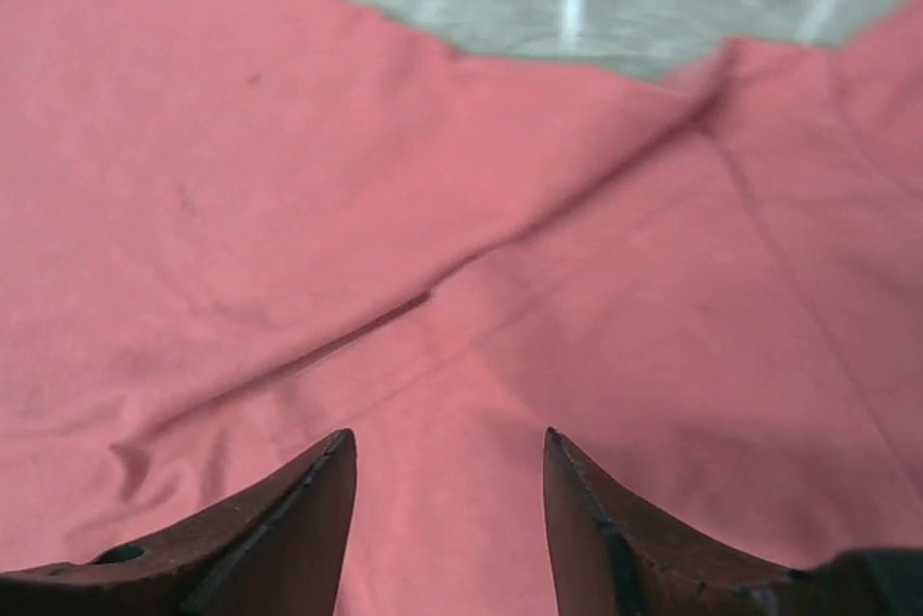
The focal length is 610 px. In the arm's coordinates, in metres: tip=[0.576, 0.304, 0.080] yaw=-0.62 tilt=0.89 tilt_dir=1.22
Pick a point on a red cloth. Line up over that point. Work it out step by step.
Red cloth: pixel (264, 225)
Going straight down, the gripper lands at: (506, 421)
Offset right in the picture ≈ -0.090 m
Offset up in the picture ≈ 0.070 m
Picture right, in the arm's axes = (cos(yaw), sin(yaw)) = (cos(-0.62), sin(-0.62)) = (0.814, -0.581)
Picture up, in the arm's axes = (-sin(yaw), cos(yaw)) = (0.581, 0.814)
Move = offset right * picture right + offset up * picture up = -0.090 * (0.814, -0.581) + 0.070 * (0.581, 0.814) = (-0.033, 0.109) m
New position = tip + move = (0.576, 0.304) + (-0.033, 0.109) = (0.543, 0.413) m
Length of the move = sqrt((-0.033)^2 + 0.109^2) = 0.114 m
Already lined up (within 0.02 m)? 0.114 >= 0.02, so no
